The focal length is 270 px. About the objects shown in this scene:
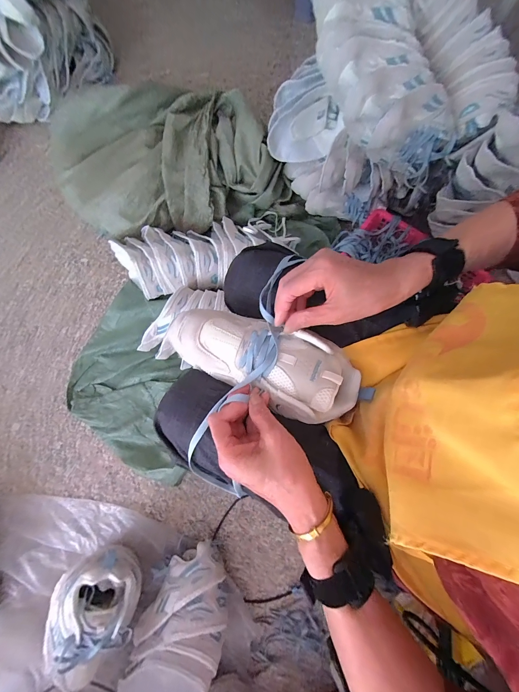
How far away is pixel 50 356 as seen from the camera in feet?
2.665

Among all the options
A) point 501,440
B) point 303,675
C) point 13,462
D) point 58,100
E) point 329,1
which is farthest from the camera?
point 58,100

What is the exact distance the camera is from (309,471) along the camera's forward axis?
260 mm

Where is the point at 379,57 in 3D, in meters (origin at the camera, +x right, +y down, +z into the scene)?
(0.231, -0.555, 0.522)

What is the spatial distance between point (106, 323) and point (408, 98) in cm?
88.2

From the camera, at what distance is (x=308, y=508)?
232 mm

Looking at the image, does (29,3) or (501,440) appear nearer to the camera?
(501,440)

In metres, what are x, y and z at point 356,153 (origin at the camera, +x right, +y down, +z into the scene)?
(0.233, -0.461, 0.649)

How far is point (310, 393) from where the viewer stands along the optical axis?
298 millimetres

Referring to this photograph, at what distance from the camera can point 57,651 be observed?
48.8cm

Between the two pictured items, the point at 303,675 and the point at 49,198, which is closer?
the point at 303,675

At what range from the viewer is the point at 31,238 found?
34.85 inches

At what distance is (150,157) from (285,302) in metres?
0.733

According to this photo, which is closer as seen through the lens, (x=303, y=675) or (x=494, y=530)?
(x=494, y=530)

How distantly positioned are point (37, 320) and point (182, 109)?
0.740 meters

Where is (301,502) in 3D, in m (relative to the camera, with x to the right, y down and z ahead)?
(0.036, 0.134, 0.232)

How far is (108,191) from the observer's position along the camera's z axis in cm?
75.5

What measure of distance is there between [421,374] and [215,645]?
740mm

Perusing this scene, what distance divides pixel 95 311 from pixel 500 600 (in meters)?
0.973

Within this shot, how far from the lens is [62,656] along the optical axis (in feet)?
1.594

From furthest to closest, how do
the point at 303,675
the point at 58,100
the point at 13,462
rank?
the point at 58,100 → the point at 13,462 → the point at 303,675

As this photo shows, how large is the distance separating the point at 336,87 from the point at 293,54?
874mm

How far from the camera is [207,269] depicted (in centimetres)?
73.3
